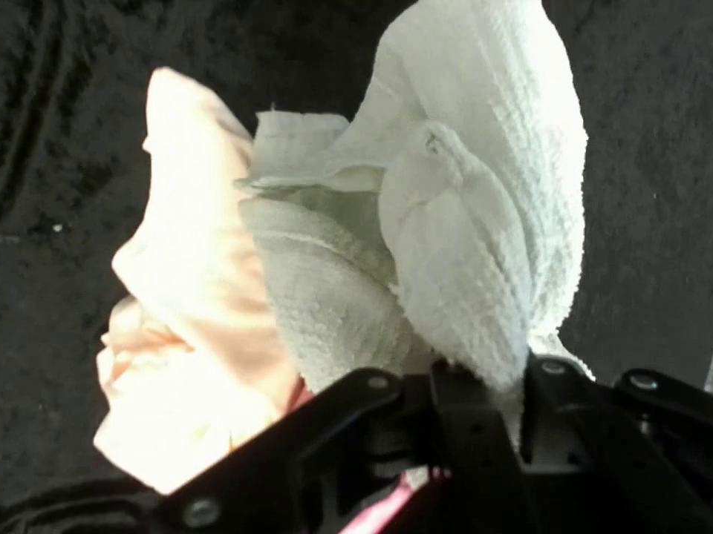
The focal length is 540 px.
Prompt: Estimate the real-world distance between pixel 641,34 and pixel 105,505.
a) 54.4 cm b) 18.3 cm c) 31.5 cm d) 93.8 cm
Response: a

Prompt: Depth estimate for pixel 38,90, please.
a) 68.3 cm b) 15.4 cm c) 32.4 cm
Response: c

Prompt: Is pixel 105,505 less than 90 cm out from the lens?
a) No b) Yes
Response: b

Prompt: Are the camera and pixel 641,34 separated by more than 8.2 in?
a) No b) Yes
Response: b

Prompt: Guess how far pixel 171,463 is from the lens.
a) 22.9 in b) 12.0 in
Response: b

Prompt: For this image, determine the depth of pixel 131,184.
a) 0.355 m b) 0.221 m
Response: a

